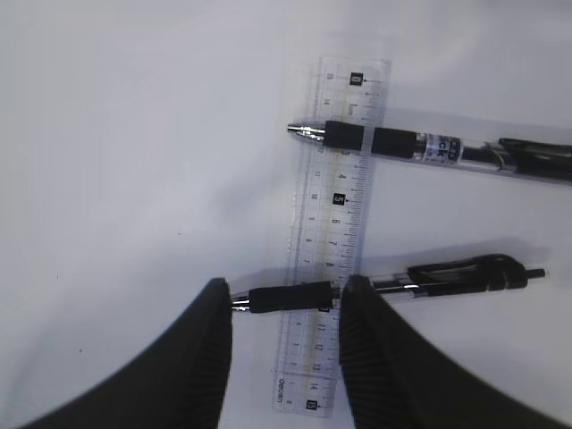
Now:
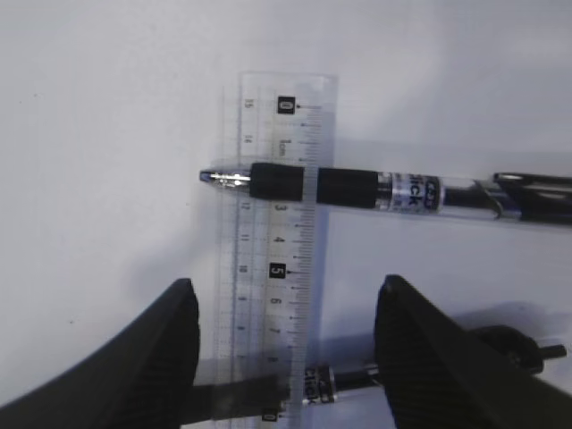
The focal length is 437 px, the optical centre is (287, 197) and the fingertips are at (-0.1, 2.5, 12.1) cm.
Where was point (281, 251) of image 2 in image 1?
[343, 185]
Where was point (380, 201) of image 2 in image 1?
[416, 153]
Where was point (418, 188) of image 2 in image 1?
[445, 144]
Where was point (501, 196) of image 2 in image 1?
[504, 154]
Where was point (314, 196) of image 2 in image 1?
[370, 146]
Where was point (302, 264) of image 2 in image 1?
[357, 195]
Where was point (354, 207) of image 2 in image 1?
[397, 157]
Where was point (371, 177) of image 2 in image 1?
[411, 136]
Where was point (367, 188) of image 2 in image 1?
[408, 143]
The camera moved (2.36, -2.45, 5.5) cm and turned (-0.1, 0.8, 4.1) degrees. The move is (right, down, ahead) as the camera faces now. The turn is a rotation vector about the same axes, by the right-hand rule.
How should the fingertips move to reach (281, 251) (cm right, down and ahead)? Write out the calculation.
Same point in image 1: (343, 185)
Lens distortion: small
Without the rotation = (343, 185) rotated by (0.1, -0.8, -4.1) degrees = (336, 181)
Disparity in y = 181 - 251 = -70 px
Pixels from centre = 181 - 197 = -16 px
Depth = (focal length × move down - pixels from centre × move ahead) / disparity = (437 × (-2.45) - (-16) × 5.5) / (-70) = (-1070.65 - (-88)) / (-70) = -982.65 / (-70) = 14.0 cm
Right of the camera = (x - centre x) × depth / focal length = (281 - 287) × 14.0 / 437 = -0.2 cm
Down from the camera = (y - centre y) × depth / focal length = (251 - 197) × 14.0 / 437 = 1.7 cm
From the fingertips = (right, down, depth) - fingertips = (-0.2, 1.7, 14.0) - (-0.1, 2.5, 12.1) = (-0.1, -0.8, 1.9) cm
Would closing now pinch that exact spot? no
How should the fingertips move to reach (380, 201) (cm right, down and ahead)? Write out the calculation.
Same point in image 1: (416, 153)
Lens distortion: small
Without the rotation = (416, 153) rotated by (0.1, -0.8, -4.1) degrees = (406, 144)
Disparity in y = 144 - 201 = -57 px
Pixels from centre = 144 - 197 = -53 px
Depth = (focal length × move down - pixels from centre × move ahead) / disparity = (437 × (-2.45) - (-53) × 5.5) / (-57) = (-1070.65 - (-291.5)) / (-57) = -779.15 / (-57) = 13.7 cm
Right of the camera = (x - centre x) × depth / focal length = (380 - 287) × 13.7 / 437 = 2.9 cm
Down from the camera = (y - centre y) × depth / focal length = (201 - 197) × 13.7 / 437 = 0.1 cm
From the fingertips = (right, down, depth) - fingertips = (2.9, 0.1, 13.7) - (-0.1, 2.5, 12.1) = (3.0, -2.4, 1.6) cm
Would closing now pinch that exact spot? no
